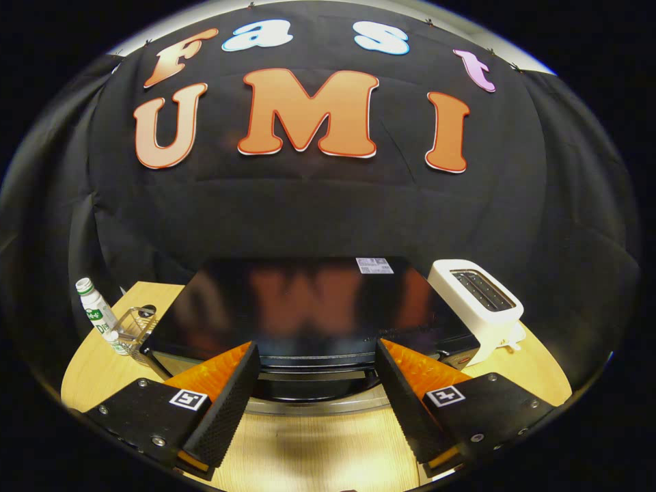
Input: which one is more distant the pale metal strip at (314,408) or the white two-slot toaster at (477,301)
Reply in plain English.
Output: The white two-slot toaster is more distant.
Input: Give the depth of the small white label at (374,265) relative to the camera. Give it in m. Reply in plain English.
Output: Depth: 0.311m.
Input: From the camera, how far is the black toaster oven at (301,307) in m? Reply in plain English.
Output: I'd say 0.212m.
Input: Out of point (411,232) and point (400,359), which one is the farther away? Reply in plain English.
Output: My answer is point (411,232).
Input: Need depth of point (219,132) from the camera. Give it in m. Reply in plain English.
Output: Looks like 0.452m.
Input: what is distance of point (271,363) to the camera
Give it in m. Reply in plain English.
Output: I'd say 0.143m.
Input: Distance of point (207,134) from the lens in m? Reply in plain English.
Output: Roughly 0.449m from the viewpoint.
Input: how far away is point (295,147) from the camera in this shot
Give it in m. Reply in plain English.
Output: About 0.488m.
